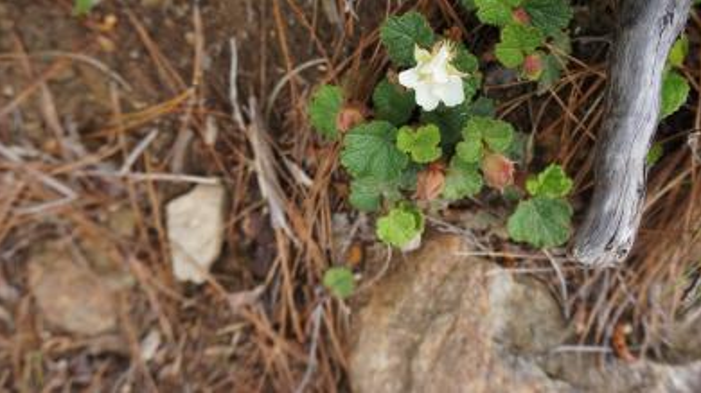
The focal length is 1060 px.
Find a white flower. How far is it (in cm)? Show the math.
Location: (434, 78)
Opposite edges: (432, 49), (439, 103)
Apparent size = sqrt((439 - 432)^2 + (103 - 49)^2) = 54 px
Physical size ≈ 1.8 cm
Depth = focal length * physical size / apparent size = 1060 * 1.8 / 54 = 35.3 cm
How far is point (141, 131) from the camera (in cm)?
46.7
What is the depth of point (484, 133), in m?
0.35
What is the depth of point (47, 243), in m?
0.47
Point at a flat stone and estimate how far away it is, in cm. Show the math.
Location: (196, 232)
Opposite edges: (187, 280), (204, 185)
Apparent size = sqrt((204 - 187)^2 + (280 - 185)^2) = 97 px
Physical size ≈ 4.2 cm
Depth = focal length * physical size / apparent size = 1060 * 4.2 / 97 = 45.9 cm
